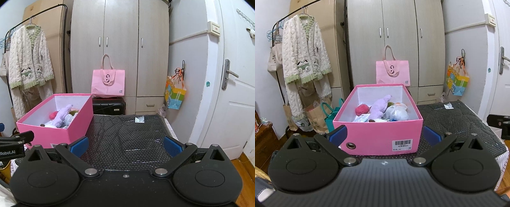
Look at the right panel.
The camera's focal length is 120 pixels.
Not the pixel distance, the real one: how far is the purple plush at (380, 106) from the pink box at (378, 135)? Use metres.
0.148 metres
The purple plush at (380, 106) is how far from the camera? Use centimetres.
39.2 centimetres
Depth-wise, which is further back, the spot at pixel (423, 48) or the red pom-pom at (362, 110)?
the spot at pixel (423, 48)
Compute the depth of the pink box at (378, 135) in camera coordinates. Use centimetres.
25.5 centimetres
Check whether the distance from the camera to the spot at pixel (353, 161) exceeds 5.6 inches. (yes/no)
no
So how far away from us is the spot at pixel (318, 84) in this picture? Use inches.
45.3 inches
